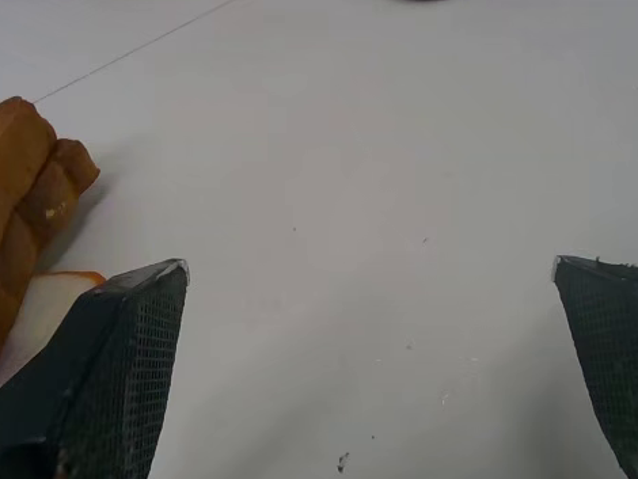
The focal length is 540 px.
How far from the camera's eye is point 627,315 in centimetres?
7.7

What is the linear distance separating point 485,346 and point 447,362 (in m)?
0.011

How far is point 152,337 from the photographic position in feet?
0.273

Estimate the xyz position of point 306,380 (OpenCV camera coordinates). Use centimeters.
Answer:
(-0.4, 3.8, 14.6)

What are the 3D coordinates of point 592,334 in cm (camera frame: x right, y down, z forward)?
(4.4, 1.6, 8.7)

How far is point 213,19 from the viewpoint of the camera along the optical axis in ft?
1.017

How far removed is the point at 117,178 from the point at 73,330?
17.2 cm

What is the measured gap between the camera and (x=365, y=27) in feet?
0.866

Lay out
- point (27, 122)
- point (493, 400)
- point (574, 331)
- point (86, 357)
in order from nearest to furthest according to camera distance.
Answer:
1. point (86, 357)
2. point (574, 331)
3. point (493, 400)
4. point (27, 122)

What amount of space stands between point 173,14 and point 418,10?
0.509ft

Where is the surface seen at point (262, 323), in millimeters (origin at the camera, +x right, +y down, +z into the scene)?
(-17, 25, 161)

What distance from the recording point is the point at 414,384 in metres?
0.138

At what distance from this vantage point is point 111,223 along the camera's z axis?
8.28 inches

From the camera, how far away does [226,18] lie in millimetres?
308

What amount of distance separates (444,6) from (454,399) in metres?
0.202

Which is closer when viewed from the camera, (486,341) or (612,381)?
(612,381)

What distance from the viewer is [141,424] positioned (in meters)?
0.077

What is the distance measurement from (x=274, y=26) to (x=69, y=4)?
0.190 metres

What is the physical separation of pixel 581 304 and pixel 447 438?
0.053m

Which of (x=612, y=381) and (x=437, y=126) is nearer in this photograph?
(x=612, y=381)

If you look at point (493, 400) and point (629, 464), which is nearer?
point (629, 464)

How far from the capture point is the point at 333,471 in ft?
0.423

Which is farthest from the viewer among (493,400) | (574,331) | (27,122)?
(27,122)
